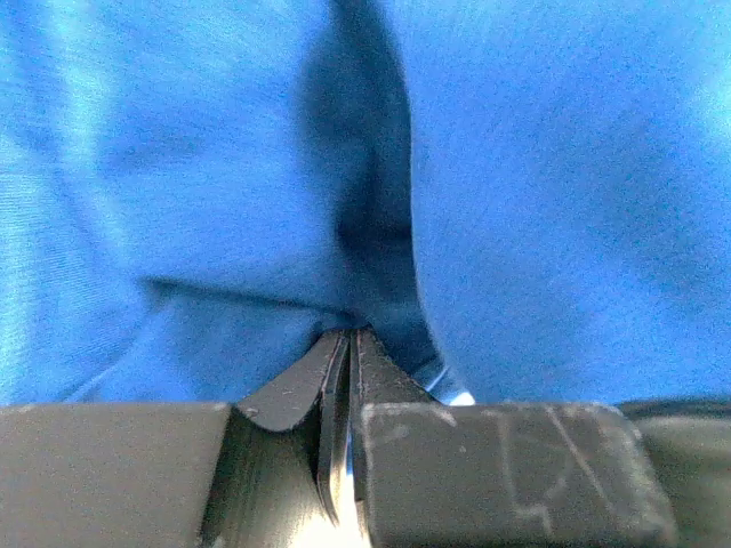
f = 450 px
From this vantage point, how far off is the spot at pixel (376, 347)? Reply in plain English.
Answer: About 4.5 inches.
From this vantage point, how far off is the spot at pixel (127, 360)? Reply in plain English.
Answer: About 5.5 inches.
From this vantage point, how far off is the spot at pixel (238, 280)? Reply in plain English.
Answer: About 5.3 inches.
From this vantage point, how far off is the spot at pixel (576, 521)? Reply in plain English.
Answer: About 1.1 inches.
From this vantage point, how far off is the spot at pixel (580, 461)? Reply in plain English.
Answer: About 1.2 inches.
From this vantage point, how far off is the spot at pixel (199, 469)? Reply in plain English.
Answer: About 1.3 inches.
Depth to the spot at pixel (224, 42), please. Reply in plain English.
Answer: 4.6 inches, roughly.
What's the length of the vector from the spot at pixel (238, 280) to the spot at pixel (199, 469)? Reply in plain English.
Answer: Roughly 4.1 inches in a straight line.
